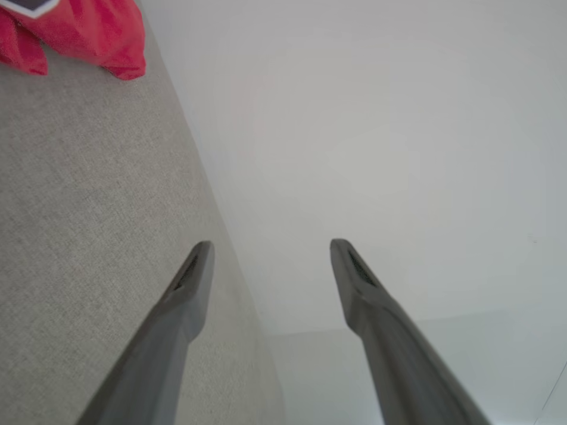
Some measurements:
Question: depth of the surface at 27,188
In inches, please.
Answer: 5.8 inches

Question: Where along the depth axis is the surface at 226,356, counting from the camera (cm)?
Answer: 35.1 centimeters

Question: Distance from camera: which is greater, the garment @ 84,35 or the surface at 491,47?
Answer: the surface at 491,47

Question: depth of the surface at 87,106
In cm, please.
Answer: 19.9 centimeters

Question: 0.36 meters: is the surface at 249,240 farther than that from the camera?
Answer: yes

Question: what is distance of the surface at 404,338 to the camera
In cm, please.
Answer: 6.5 centimeters

